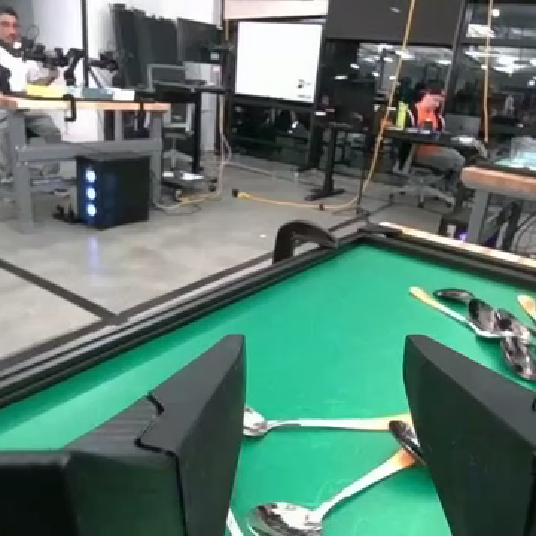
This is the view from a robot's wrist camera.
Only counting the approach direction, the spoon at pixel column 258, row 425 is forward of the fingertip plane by 19.1 cm.
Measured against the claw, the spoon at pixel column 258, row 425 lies left.
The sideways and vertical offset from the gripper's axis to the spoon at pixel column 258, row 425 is 2.8 cm left and 16.5 cm down.
